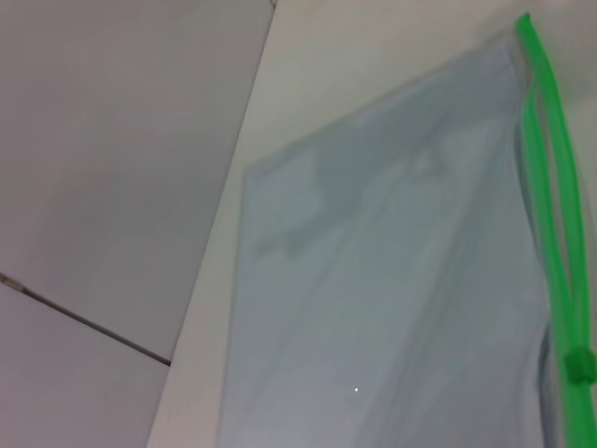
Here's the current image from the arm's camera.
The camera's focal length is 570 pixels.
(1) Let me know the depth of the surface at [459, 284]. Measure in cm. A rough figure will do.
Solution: It's about 31cm away.
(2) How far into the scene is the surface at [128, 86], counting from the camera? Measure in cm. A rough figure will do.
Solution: Somewhere near 50cm.
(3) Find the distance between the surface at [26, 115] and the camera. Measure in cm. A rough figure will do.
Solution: 42cm from the camera.
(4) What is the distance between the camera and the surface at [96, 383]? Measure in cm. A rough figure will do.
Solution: It's 42cm away.
